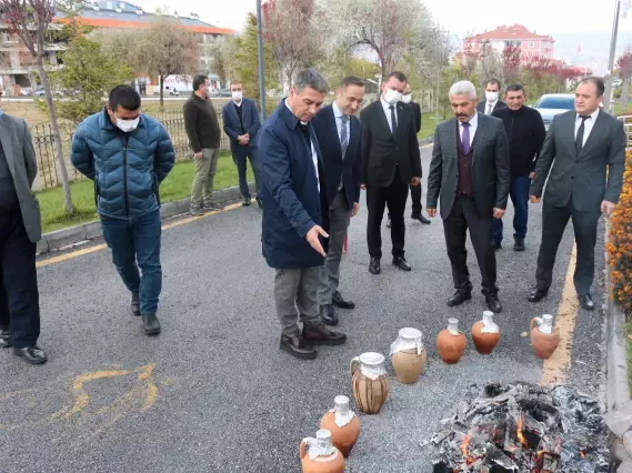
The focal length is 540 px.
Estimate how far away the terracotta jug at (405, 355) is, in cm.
348.0
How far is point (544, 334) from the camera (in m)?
3.773
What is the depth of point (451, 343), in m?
3.752
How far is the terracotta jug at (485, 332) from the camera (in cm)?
389.1
